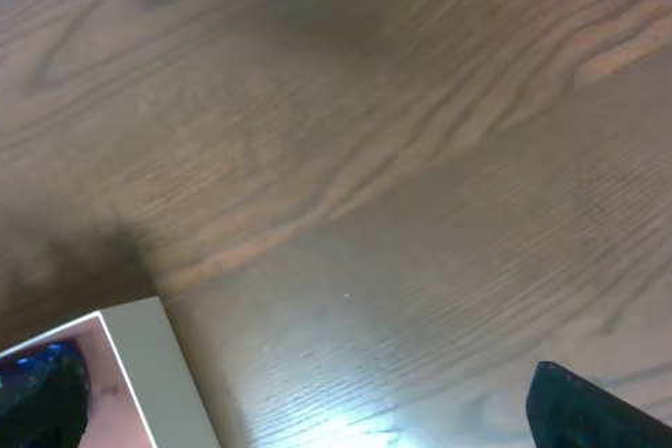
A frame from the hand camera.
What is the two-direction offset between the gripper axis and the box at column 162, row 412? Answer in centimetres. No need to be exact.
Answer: It's 11 cm left and 19 cm down.
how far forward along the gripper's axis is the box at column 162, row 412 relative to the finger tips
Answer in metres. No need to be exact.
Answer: About 0.17 m along the axis.
